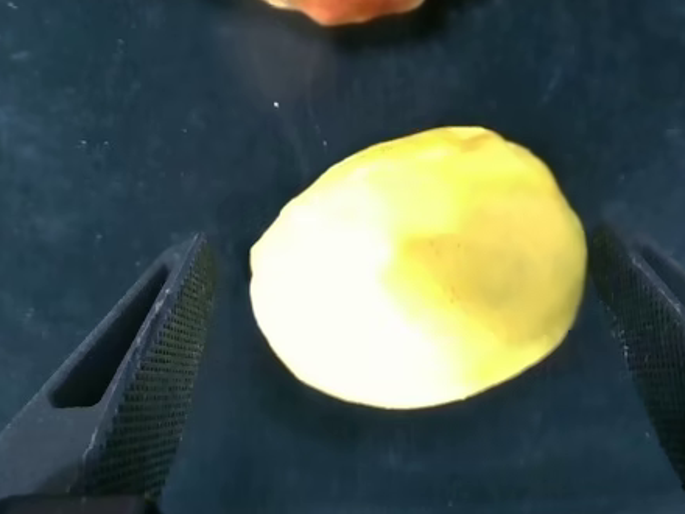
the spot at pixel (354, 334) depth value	102 mm.
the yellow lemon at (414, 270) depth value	92 mm.
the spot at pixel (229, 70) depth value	130 mm.
